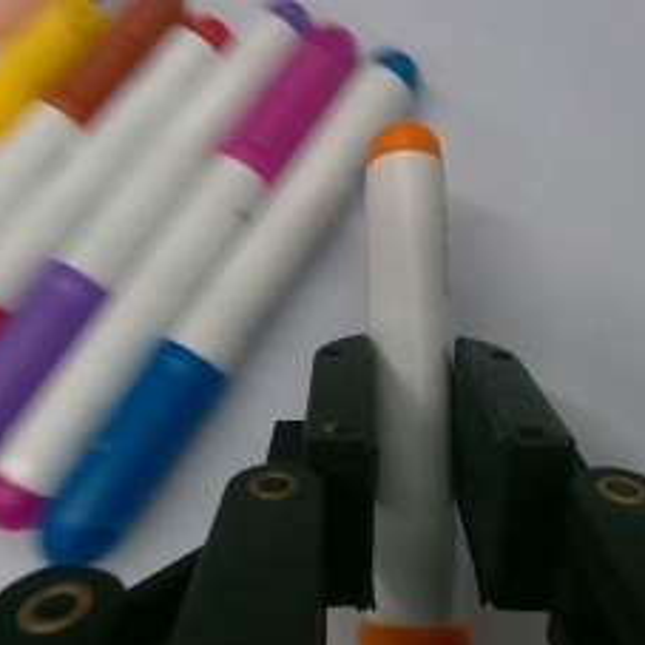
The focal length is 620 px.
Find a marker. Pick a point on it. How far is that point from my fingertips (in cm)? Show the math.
Where the fingertips would meet: at (398, 377), depth ≈ 11.2 cm
Marker: at (171, 390), depth ≈ 12.7 cm
Ahead = object depth - fingertip depth = 12.7 - 11.2 = 1.5 cm
Right of the fingertips ≈ -4.5 cm
Down from the fingertips ≈ 0.4 cm
Straight-line distance = √(ahead² + right² + down²) = √(1.5² + (-4.5)² + 0.4²) = 4.8 cm
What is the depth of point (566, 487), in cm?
7.1
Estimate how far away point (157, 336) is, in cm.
13.3
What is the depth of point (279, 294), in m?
0.14
